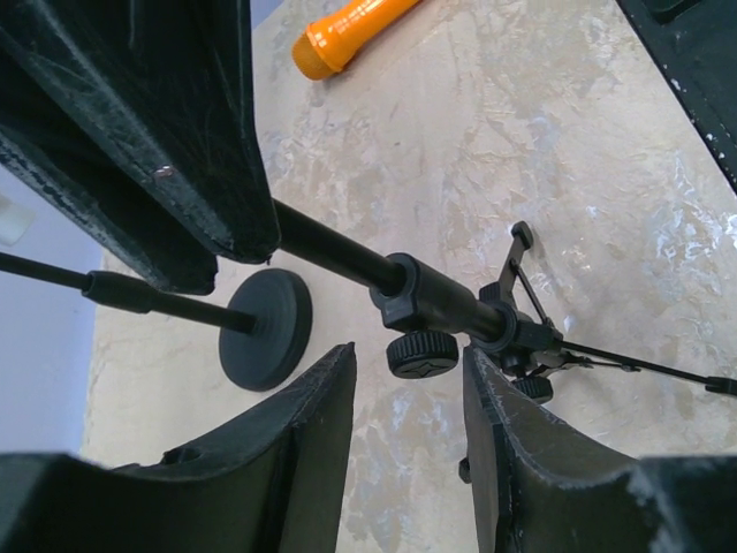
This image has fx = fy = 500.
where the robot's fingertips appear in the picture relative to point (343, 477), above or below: Above.
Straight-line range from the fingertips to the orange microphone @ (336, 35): 406 millimeters.
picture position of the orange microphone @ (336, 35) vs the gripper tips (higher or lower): Higher.
